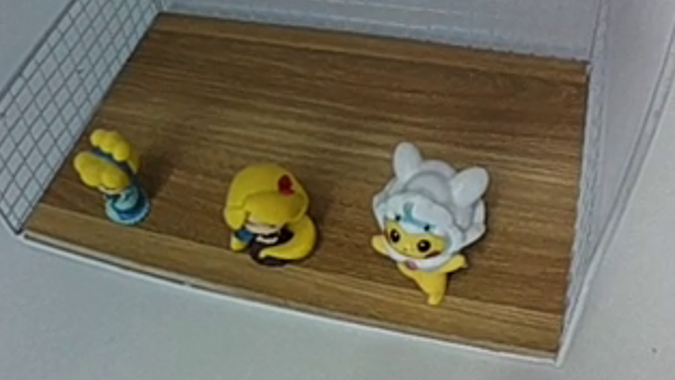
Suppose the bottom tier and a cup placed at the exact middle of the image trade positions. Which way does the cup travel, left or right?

Left.

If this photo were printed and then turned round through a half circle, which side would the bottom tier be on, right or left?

Right.

